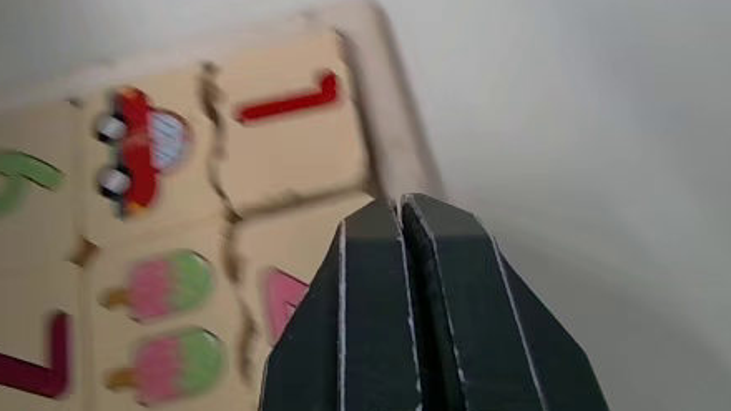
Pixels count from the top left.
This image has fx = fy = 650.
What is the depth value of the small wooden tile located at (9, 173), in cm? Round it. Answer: 13 centimetres
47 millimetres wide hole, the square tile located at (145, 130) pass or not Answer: yes
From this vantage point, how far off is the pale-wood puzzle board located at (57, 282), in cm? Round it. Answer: 12 centimetres
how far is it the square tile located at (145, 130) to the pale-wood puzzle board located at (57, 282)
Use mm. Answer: 33 millimetres
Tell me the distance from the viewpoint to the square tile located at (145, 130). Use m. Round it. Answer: 0.13 metres
